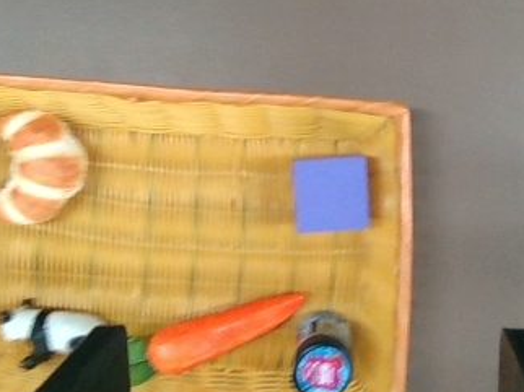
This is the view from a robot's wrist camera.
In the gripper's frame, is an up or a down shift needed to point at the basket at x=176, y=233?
down
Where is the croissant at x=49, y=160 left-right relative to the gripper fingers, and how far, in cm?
24.6 to the left
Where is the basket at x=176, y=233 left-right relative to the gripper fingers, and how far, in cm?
15.3 to the left
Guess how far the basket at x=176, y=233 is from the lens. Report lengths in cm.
57.9
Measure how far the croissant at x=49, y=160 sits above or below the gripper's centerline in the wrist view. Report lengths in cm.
0.3 up
